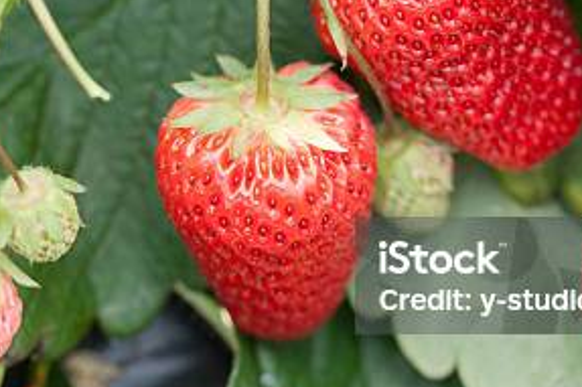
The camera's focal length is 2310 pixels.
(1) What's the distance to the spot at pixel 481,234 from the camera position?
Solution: ~40.2 centimeters
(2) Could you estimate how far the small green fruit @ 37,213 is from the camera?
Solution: ~33.0 centimeters
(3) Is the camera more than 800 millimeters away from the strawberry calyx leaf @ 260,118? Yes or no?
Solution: No
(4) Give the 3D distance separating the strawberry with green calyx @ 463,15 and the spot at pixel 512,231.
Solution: ~6.3 centimeters
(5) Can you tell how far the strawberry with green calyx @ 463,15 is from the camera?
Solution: ~35.2 centimeters
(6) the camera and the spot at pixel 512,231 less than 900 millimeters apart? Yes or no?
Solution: Yes
